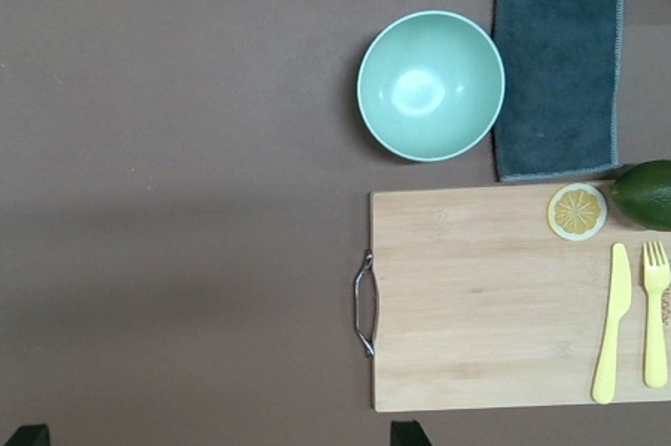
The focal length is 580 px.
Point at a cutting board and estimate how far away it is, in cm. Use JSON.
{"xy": [493, 302], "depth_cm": 59.2}
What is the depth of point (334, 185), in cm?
58.6
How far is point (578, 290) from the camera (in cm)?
58.9
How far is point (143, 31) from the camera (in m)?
0.563
